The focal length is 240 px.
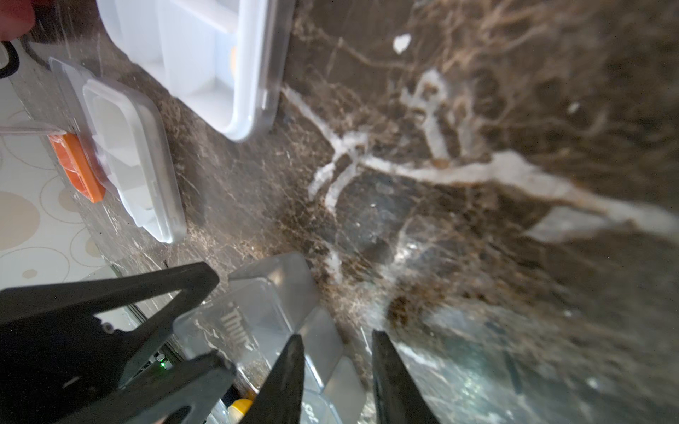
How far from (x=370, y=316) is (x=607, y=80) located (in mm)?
94

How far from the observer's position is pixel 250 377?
0.230 meters

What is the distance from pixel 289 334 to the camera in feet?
0.321

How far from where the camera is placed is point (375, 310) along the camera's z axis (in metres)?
0.098

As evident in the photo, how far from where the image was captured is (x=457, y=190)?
0.064 m

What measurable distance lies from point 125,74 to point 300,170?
0.461ft

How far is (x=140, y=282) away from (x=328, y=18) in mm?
126

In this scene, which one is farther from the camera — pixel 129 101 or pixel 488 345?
pixel 129 101

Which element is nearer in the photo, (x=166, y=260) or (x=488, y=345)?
(x=488, y=345)

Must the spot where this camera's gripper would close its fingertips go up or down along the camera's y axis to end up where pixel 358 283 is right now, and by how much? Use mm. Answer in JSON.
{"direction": "up", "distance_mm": 23}

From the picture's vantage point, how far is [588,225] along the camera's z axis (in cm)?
5.2

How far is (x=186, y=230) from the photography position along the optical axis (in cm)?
18.0

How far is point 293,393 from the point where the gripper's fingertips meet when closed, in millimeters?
26

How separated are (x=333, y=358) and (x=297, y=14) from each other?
0.127 m

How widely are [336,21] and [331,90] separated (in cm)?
1.6

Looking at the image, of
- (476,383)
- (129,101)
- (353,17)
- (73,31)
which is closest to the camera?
(353,17)

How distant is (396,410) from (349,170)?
0.212 ft

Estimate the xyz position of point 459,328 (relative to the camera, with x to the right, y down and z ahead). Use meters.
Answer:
(0.040, 0.037, 0.080)

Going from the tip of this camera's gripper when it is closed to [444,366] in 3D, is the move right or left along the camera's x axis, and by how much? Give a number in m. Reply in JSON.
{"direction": "right", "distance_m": 0.039}

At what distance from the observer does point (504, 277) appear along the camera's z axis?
0.066 metres

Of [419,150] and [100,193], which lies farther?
[100,193]

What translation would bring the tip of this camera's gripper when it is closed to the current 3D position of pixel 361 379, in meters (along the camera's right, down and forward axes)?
(0.011, 0.032, 0.029)

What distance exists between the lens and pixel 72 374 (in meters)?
0.109

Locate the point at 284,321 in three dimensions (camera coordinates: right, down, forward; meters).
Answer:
(-0.022, 0.042, 0.097)

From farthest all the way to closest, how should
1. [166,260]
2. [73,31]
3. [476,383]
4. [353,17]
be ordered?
[166,260], [73,31], [476,383], [353,17]

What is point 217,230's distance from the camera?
0.152 m

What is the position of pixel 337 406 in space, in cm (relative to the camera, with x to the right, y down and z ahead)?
(0.0, 8.2, 10.7)
